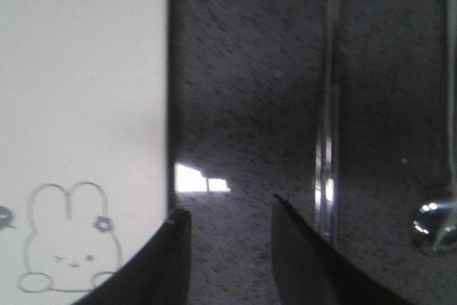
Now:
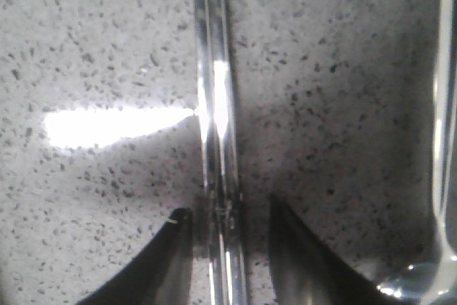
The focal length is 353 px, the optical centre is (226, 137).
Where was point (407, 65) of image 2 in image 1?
[434, 90]
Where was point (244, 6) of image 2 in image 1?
[348, 57]
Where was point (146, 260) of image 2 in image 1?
on the gripper
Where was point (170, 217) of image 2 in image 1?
on the gripper
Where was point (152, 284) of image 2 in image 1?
on the gripper
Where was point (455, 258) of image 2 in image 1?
out of view
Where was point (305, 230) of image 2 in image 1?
on the gripper
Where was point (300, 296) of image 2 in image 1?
on the gripper
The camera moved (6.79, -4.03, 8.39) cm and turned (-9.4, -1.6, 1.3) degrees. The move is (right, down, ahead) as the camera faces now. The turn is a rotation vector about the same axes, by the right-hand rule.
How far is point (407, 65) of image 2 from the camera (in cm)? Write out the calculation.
Match in image 1: (434, 90)
Lens distortion: small
Without the rotation = (434, 90) rotated by (9.4, 1.6, -1.3) degrees = (454, 23)
Parallax in x = 454 - 407 = 47 px
Pixels from centre = 454 - 226 = 228 px
Depth = (focal length * move right - pixels from centre * move ahead) / parallax = (353 * 6.79 - 228 * 8.39) / 47 = (2396.87 - 1912.92) / 47 = 483.95 / 47 = 10.3 cm
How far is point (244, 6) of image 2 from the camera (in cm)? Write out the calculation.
Match in image 1: (348, 57)
Lens distortion: small
Without the rotation = (348, 57) rotated by (9.4, 1.6, -1.3) degrees = (363, -11)
Parallax in x = 363 - 244 = 119 px
Pixels from centre = 363 - 226 = 137 px
Depth = (focal length * move right - pixels from centre * move ahead) / parallax = (353 * 6.79 - 137 * 8.39) / 119 = (2396.87 - 1149.43) / 119 = 1247.44 / 119 = 10.5 cm
